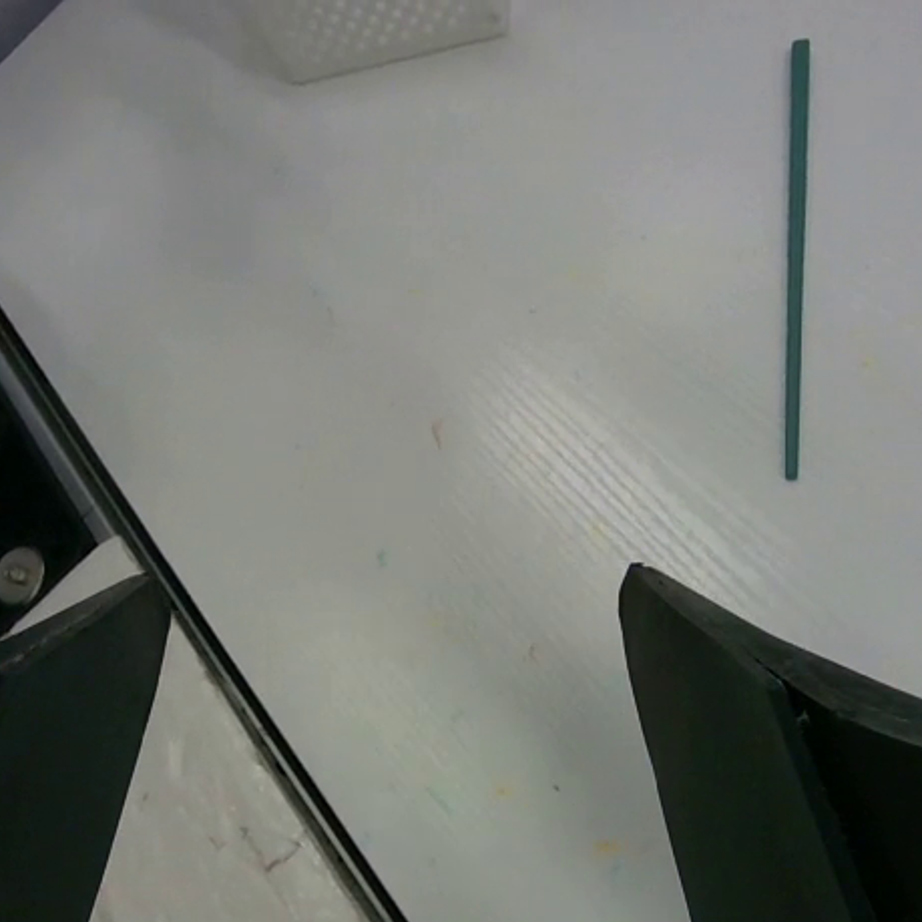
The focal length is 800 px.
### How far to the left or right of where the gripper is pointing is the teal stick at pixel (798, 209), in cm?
right 15.1 cm

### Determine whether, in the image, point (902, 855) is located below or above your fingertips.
below

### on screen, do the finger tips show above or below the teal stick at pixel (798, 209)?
below

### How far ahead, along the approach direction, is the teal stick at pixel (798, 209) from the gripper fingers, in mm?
approximately 193 mm

